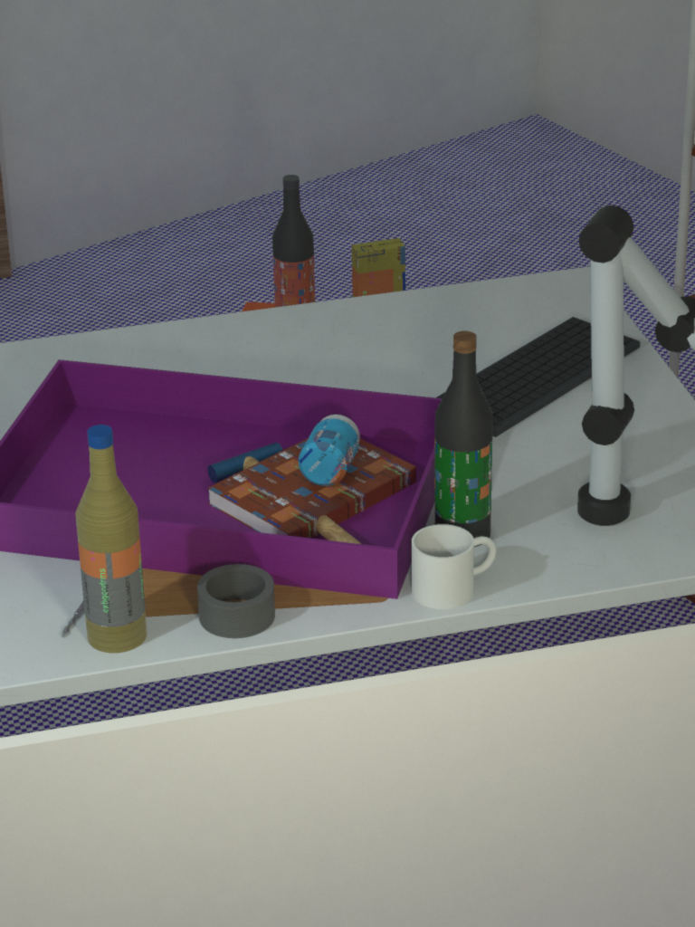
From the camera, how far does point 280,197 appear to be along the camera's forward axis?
5.795 meters

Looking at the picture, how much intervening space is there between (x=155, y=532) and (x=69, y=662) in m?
0.233

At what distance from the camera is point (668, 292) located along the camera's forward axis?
9.767 feet

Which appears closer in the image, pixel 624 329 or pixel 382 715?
pixel 382 715

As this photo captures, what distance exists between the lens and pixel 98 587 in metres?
2.810

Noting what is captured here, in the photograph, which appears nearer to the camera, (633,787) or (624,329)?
(633,787)

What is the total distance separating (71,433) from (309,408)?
35.2cm

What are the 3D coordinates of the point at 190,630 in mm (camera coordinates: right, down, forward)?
(-200, 213, 2898)

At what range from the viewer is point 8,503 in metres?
3.025

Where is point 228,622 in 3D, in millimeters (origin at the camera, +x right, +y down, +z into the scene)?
(-150, 200, 2869)

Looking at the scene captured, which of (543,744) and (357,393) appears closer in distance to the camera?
(543,744)

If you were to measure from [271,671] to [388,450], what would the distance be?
90.3 cm

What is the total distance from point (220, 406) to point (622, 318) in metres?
0.671

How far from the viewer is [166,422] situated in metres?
3.347

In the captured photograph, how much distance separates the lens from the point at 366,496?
3124 millimetres

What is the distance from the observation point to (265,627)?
2894mm

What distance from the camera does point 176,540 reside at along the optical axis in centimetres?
298.5
